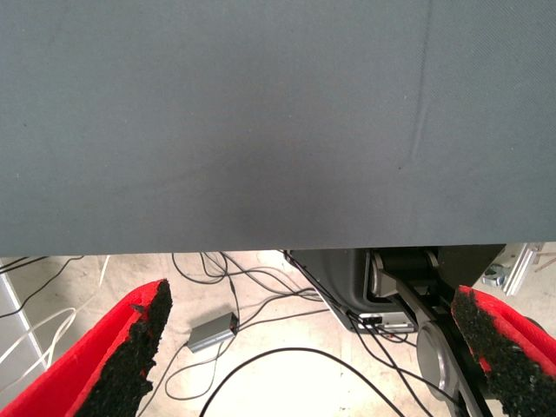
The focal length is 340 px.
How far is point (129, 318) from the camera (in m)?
0.077
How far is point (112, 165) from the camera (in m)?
0.242
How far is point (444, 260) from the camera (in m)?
0.957
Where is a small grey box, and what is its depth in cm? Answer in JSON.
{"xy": [221, 329], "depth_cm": 141.1}
